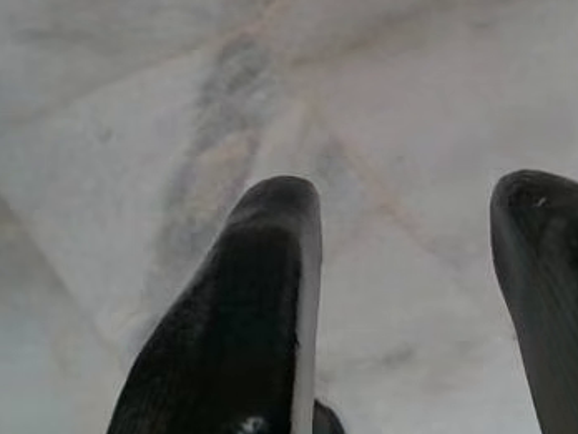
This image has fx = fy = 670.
**Measure the surface at [20, 256] to the surface at [156, 217], straight line.**
5.9 inches

**Work out how far the surface at [553, 251] is from the camera's viewpoint.**
2.9 inches

**What is the distance between the camera and the surface at [87, 256]?**
28.1 inches

**How far off is the surface at [156, 217] from whoever took this picture?**
27.9 inches

**I wonder if the surface at [359, 421] is further away from the camera than the surface at [210, 281]. Reply YES or NO.**
YES

**Range to the surface at [53, 187]?**
28.8 inches

